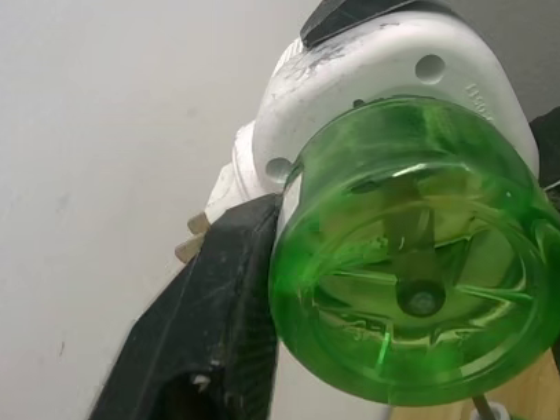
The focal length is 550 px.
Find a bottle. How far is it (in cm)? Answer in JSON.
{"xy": [418, 269], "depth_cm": 7.6}
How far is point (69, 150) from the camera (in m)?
0.235
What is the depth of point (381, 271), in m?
0.076
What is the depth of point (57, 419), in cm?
20.3
